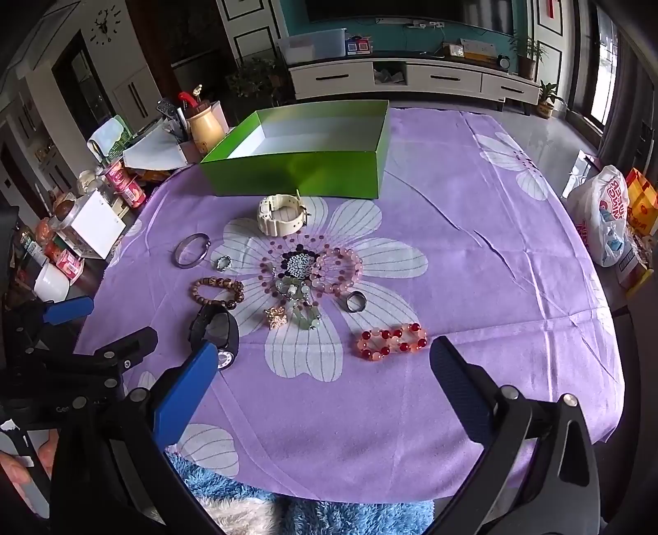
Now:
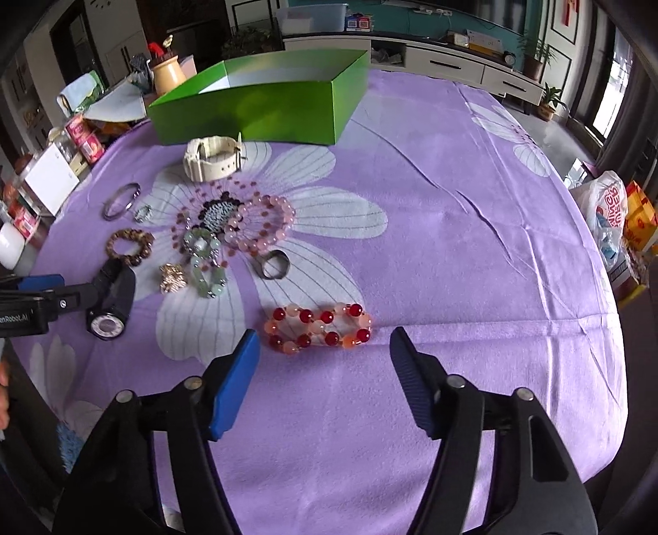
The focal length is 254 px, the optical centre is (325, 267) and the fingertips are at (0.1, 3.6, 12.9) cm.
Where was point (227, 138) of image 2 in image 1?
[288, 196]
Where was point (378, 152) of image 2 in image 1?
[412, 202]
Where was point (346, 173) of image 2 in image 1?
[391, 224]
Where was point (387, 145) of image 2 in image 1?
[417, 194]
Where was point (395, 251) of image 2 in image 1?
[435, 284]
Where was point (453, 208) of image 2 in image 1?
[472, 245]
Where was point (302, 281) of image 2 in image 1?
[376, 311]
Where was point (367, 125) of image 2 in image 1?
[398, 175]
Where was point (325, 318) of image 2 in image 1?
[397, 334]
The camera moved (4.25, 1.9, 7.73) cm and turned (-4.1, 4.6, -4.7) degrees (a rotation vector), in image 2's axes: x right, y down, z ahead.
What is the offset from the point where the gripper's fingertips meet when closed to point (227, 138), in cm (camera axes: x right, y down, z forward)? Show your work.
In image 1: (288, 196)
Lens distortion: too large to triangulate
Depth by eye: about 24.1 cm
Right of the camera: about -10.9 cm
Down from the camera: about -14.4 cm
Offset = (right, down, depth) - fingertips = (-10.9, -14.4, 24.1) - (0.1, 3.6, 12.9) = (-11.0, -18.0, 11.2) cm
Would the fingertips close on that exact spot? no
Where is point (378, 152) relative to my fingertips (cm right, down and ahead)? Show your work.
In image 1: (412, 202)
Lens distortion: too large to triangulate
Depth by eye: about 23.8 cm
Right of the camera: about 5.5 cm
Down from the camera: about -11.8 cm
Offset = (right, down, depth) - fingertips = (5.5, -11.8, 23.8) - (0.1, 3.6, 12.9) = (5.4, -15.4, 10.9) cm
Would the fingertips close on that exact spot? no
